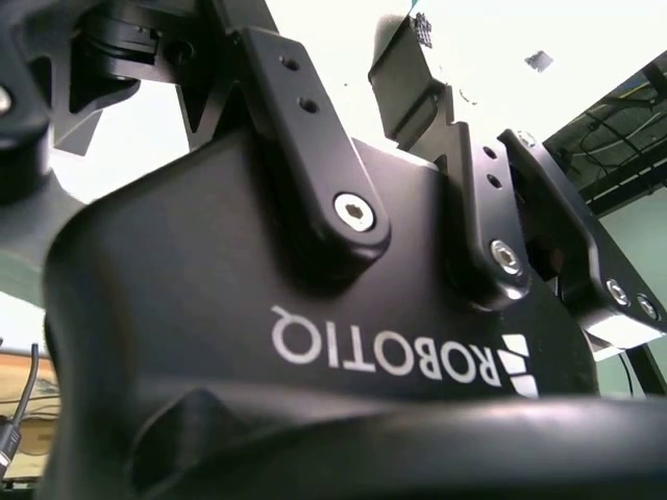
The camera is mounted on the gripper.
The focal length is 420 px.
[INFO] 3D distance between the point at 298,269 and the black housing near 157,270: 0.9 inches.
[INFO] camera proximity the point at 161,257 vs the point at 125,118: The point at 161,257.
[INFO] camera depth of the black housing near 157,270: 2.4 inches.
